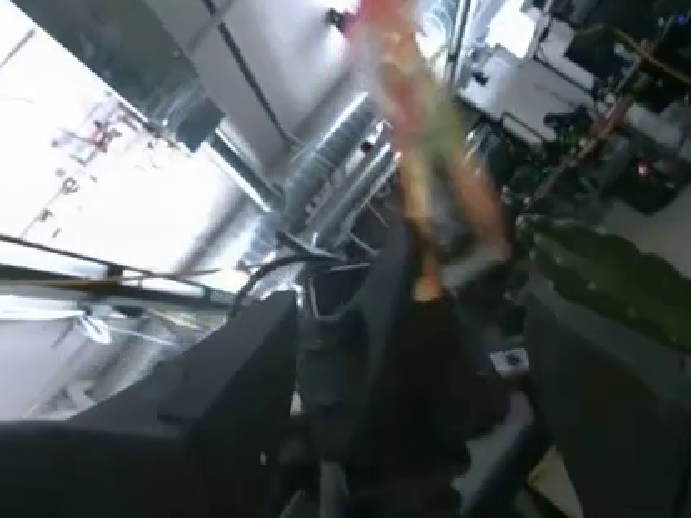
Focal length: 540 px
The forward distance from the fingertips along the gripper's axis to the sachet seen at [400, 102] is 3.8 cm.
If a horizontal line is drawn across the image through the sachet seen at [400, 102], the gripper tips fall below it.
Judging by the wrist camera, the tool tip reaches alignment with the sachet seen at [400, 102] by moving up.
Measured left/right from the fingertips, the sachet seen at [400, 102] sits 0.2 cm left.
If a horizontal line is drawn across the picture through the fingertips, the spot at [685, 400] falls below it.
